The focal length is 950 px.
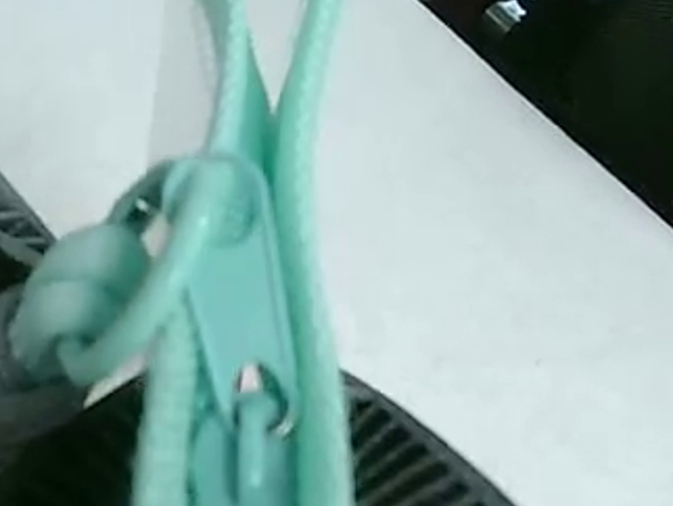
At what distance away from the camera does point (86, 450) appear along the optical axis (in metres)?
0.107

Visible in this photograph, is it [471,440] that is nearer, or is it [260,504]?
[260,504]

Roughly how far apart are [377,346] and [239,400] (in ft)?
0.919

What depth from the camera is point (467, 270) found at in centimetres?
42.7

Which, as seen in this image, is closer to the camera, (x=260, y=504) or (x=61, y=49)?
(x=260, y=504)

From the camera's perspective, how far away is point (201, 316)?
4.01 inches

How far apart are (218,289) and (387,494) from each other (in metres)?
0.028

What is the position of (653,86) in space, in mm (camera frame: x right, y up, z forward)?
(235, 124, 723)

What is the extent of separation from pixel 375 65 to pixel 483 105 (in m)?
0.063

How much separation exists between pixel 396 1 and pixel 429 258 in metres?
0.171

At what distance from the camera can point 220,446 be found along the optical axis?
0.322ft

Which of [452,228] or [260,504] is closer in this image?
[260,504]

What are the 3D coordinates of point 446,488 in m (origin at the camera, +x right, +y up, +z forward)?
(0.012, -0.025, 0.104)

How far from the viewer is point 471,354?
39.9cm

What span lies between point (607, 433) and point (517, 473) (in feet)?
0.185

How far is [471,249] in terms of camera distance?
1.430 feet

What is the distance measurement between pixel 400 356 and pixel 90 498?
288 mm

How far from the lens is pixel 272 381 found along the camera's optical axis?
0.101m

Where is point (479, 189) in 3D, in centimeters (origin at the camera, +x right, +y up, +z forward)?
(6.9, 3.1, 46.2)

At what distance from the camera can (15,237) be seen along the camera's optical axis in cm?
13.9

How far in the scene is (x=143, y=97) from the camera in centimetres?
39.7
